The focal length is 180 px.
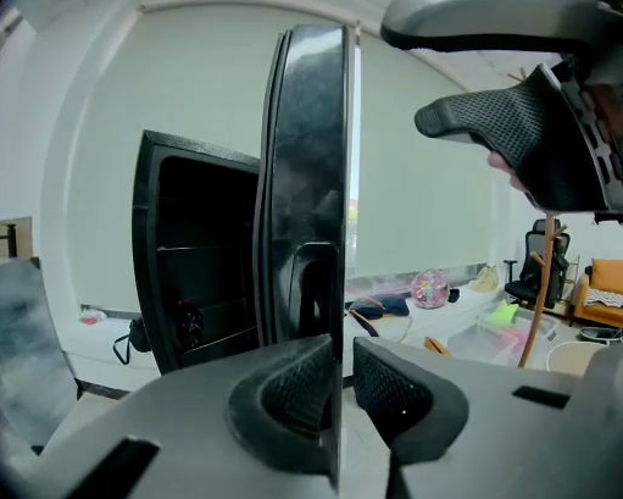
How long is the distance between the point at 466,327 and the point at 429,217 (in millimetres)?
933

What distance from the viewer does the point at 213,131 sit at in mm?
821

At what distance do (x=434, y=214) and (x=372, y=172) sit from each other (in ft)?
2.03

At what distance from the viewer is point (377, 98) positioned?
98.4cm

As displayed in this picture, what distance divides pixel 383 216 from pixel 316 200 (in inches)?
43.37

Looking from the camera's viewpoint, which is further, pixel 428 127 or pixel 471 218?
pixel 471 218

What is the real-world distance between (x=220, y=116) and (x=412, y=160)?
48.82 inches

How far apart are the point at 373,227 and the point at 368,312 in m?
0.52

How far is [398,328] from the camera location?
941 mm

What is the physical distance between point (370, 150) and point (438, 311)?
1.18 metres

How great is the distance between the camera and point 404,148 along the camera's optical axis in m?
1.07

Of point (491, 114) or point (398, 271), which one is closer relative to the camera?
point (491, 114)

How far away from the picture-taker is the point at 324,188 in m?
0.10

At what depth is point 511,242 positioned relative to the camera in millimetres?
1297

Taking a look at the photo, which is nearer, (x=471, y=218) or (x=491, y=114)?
(x=491, y=114)

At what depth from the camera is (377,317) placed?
0.99m

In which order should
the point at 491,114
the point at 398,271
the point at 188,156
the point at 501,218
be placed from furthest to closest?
the point at 501,218 → the point at 398,271 → the point at 188,156 → the point at 491,114

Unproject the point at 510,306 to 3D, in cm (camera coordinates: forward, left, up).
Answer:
(99.4, -166.2, -52.1)

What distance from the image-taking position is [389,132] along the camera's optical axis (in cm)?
103.4

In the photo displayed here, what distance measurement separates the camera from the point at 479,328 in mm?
1014

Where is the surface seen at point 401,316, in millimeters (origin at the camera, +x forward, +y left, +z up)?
(1006, -541, -420)

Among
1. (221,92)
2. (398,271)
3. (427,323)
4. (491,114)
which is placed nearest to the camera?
(491,114)

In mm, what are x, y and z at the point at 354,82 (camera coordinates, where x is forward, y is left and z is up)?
(936, -240, 1109)
